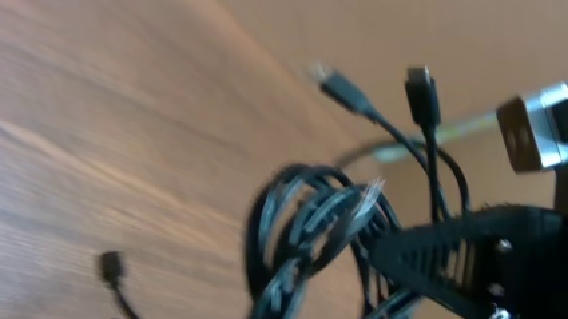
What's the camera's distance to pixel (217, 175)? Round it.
0.56 metres

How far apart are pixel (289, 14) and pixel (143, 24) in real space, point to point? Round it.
0.29 metres

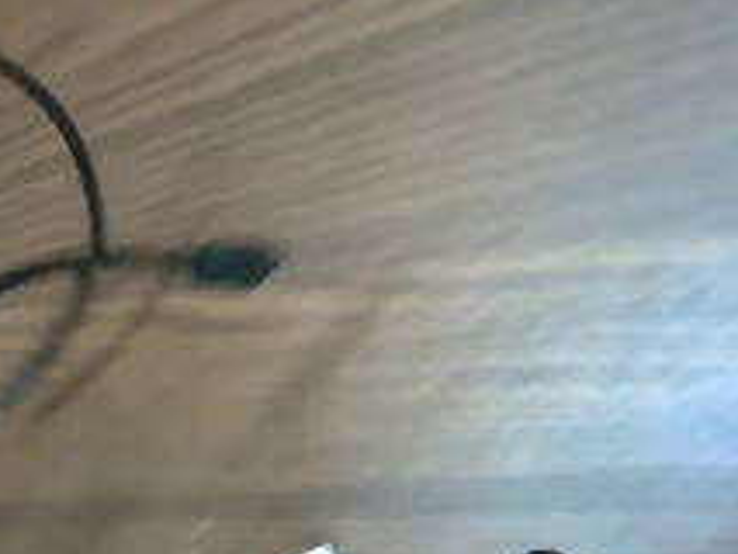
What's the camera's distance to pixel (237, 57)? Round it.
0.43 metres

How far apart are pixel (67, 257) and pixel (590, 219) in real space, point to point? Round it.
0.20 metres

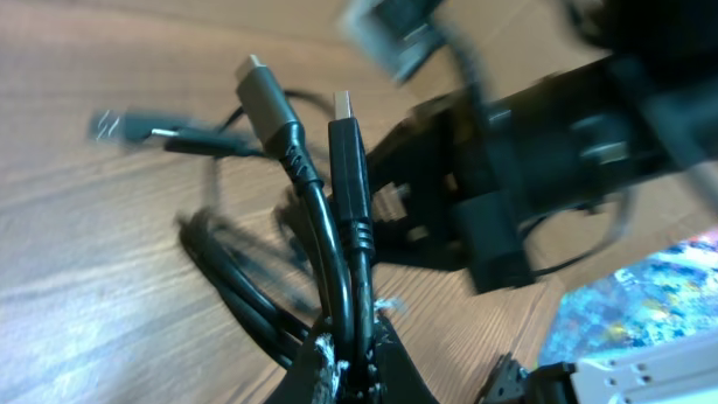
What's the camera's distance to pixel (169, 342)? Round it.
0.35 metres

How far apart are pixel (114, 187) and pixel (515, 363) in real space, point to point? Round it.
0.60 metres

